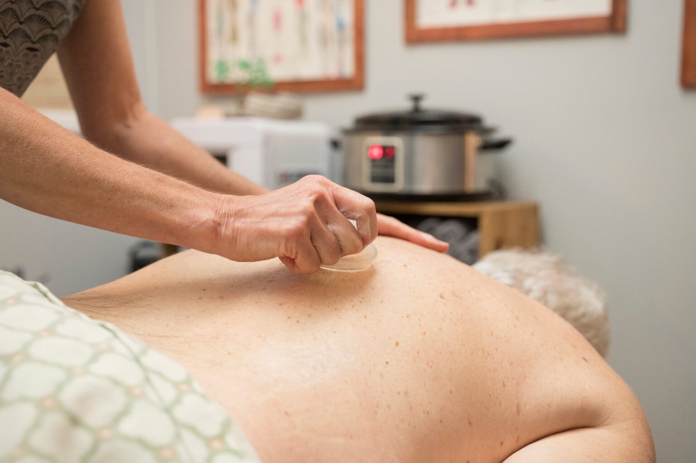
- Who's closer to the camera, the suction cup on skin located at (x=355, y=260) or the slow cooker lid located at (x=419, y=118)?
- The suction cup on skin
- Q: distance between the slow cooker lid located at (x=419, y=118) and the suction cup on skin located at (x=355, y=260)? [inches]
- About 38.9 inches
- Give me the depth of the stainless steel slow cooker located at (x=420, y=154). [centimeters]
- About 195.5 centimeters
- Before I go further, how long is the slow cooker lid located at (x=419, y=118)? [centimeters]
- About 28.0 centimeters
